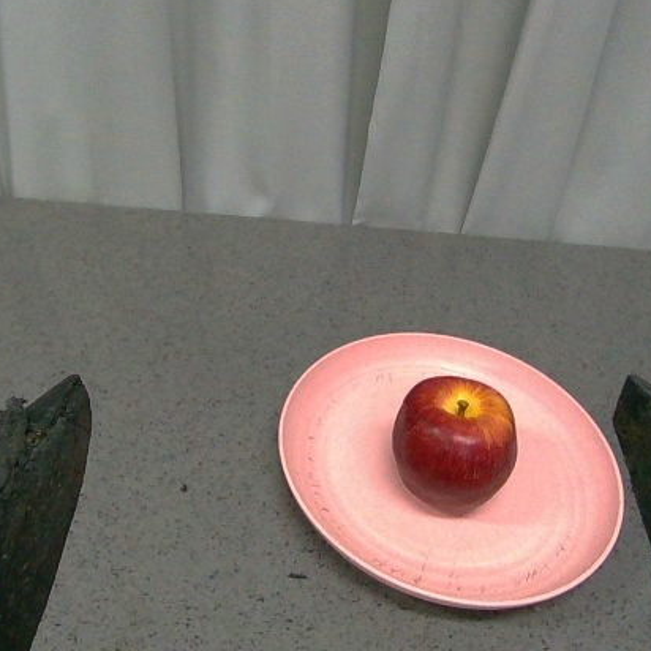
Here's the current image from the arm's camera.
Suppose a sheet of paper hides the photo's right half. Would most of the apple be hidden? yes
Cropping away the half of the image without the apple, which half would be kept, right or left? right
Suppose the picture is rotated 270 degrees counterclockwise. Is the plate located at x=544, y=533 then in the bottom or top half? bottom
